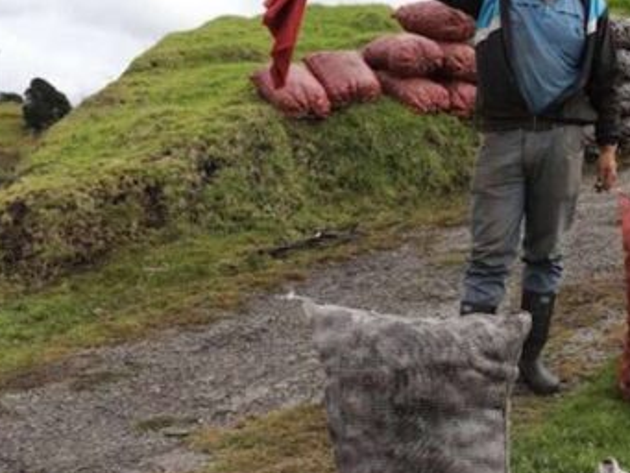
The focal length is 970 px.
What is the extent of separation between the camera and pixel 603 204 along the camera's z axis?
28.3ft

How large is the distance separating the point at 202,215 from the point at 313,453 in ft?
16.1

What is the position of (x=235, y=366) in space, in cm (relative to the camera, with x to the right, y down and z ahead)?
(-44, 73, 555)

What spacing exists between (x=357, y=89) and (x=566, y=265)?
3950 millimetres

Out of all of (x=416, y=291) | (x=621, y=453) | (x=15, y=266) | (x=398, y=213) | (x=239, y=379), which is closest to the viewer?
(x=621, y=453)

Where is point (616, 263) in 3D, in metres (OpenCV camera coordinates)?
(2.03, 0.18, 6.43)

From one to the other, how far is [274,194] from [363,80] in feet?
5.64

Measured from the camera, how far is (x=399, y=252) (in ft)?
26.1

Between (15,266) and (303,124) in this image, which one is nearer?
(15,266)

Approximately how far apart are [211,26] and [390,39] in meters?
4.74

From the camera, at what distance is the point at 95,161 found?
8966 mm

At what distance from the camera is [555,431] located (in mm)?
3567

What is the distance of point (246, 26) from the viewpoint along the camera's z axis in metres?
14.1

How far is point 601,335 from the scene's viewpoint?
15.7 ft

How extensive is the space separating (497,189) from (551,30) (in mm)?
617

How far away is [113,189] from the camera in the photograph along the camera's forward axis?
8.39 metres

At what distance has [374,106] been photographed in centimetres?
1008

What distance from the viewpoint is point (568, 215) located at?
368cm

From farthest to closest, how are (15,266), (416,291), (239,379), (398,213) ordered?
(398,213) → (15,266) → (416,291) → (239,379)

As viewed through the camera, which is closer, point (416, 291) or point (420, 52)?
point (416, 291)

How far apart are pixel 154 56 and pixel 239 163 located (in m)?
4.19

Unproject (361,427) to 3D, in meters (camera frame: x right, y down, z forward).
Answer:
(0.12, 0.50, 2.58)

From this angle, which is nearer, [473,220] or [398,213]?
[473,220]
